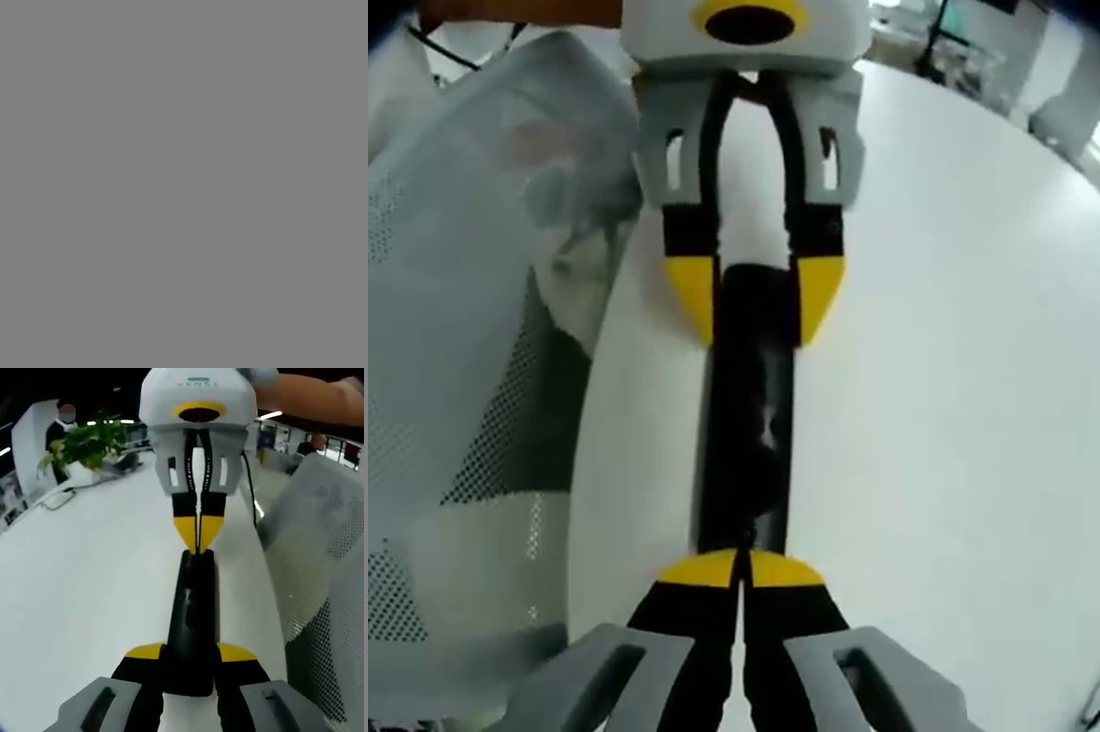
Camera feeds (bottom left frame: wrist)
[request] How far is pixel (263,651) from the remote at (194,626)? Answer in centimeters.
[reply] About 6.9 centimeters, straight-line.
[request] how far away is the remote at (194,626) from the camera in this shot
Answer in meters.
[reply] Close to 0.124 meters.
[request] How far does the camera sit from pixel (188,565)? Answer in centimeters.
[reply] It's roughly 17.3 centimeters from the lens.
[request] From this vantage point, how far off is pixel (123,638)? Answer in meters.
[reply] The camera is 0.130 meters from pixel (123,638).
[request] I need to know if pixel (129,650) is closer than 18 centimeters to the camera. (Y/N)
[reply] Y
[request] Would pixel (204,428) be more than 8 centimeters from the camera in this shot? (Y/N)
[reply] Y
